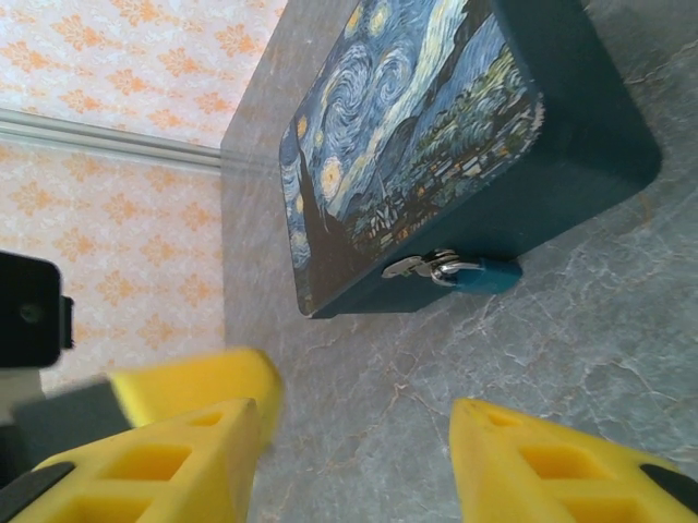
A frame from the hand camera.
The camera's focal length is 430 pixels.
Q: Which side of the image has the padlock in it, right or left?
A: right
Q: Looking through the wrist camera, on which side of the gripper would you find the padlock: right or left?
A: right
